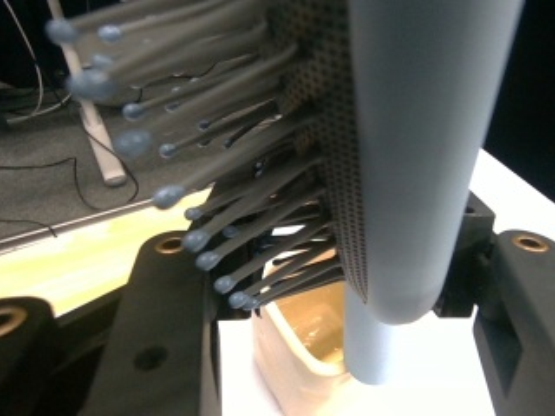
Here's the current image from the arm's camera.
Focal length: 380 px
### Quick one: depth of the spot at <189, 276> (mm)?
73 millimeters

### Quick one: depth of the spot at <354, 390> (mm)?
229 millimeters

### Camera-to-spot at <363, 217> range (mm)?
65 millimeters

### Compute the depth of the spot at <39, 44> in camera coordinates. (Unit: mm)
1327 millimeters

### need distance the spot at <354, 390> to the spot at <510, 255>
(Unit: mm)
188 millimeters

